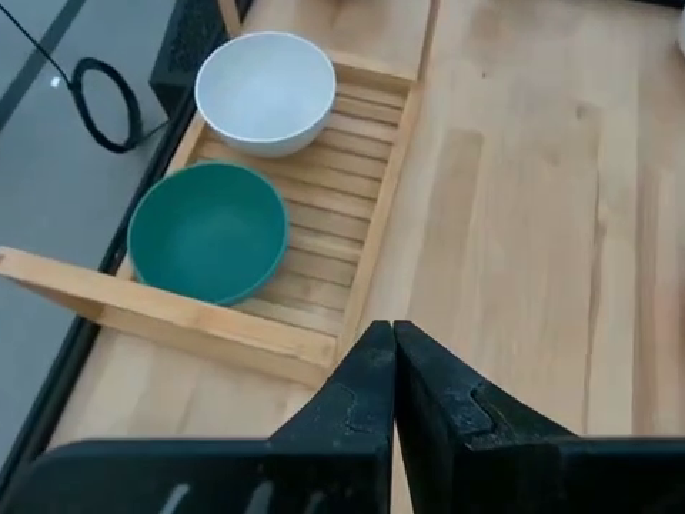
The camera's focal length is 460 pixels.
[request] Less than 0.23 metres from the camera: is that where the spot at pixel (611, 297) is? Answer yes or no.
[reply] no
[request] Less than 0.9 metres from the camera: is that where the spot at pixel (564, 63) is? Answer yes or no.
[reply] yes
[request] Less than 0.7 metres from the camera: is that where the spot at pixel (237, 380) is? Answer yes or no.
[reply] yes
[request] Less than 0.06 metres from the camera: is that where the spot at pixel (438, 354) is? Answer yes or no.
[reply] no
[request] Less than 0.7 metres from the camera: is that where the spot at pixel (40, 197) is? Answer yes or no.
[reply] no
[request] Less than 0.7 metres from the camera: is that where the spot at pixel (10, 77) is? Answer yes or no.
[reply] no
